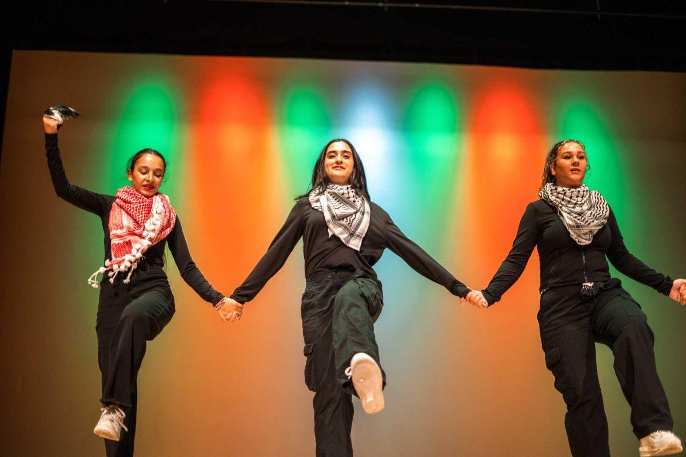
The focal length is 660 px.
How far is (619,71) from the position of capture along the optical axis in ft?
16.4

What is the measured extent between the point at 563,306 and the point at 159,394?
267 centimetres

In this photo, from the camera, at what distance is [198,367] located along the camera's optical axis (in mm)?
4449

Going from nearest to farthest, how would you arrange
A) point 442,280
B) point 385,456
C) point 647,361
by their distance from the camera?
point 647,361 < point 442,280 < point 385,456

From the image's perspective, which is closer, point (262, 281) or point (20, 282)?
point (262, 281)

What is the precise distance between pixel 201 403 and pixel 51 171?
1.84 metres

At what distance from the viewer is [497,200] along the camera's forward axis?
474 cm

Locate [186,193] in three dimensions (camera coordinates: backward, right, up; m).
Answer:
(-4.68, -1.11, 0.25)

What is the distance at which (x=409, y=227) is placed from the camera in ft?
15.5

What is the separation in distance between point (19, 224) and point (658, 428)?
4064 millimetres

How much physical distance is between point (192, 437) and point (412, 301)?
5.64 feet

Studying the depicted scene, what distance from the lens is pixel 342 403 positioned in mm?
2920

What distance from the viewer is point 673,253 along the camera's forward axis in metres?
4.72

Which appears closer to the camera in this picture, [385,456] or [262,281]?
[262,281]

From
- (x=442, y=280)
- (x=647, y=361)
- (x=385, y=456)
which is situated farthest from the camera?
(x=385, y=456)

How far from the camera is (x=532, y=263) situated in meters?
4.76

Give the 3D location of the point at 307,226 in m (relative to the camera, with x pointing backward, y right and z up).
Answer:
(-3.44, -0.19, 0.01)

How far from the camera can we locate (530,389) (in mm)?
4477

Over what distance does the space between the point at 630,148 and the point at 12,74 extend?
453 centimetres

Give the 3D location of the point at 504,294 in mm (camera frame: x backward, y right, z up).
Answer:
(-4695, 1146, -468)

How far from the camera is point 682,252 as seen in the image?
472 cm

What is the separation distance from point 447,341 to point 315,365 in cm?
176
